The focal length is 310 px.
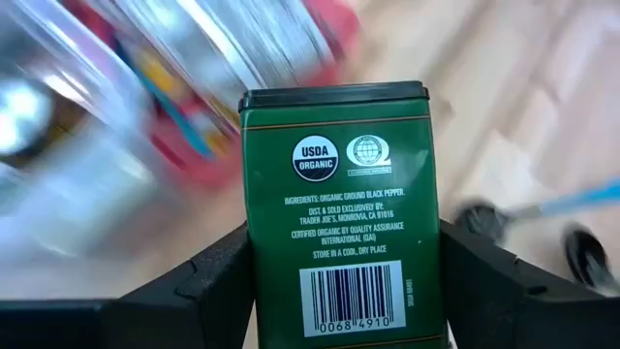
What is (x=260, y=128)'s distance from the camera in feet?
0.276

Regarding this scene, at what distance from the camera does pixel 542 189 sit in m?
0.274

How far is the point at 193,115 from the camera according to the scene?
0.213 m

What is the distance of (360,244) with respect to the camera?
8.4cm

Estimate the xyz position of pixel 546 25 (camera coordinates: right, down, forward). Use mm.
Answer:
(252, -164, 335)

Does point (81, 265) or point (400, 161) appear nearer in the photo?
point (400, 161)

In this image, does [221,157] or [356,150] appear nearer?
[356,150]

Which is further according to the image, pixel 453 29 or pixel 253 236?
pixel 453 29

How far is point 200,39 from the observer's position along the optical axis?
0.598 ft

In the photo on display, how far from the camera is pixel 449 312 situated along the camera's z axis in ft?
0.287

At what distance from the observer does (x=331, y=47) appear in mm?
213

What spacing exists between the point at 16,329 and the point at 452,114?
1.040 ft

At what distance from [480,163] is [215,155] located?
22.7 centimetres

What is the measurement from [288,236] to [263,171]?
18 mm

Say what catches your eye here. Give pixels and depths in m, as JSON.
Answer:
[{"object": "green black-pepper tin", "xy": [337, 209], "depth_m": 0.084}]

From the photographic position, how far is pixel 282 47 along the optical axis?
192mm

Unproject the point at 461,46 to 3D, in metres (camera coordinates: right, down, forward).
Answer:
(0.153, -0.136, 0.321)

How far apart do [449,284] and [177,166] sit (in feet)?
0.614
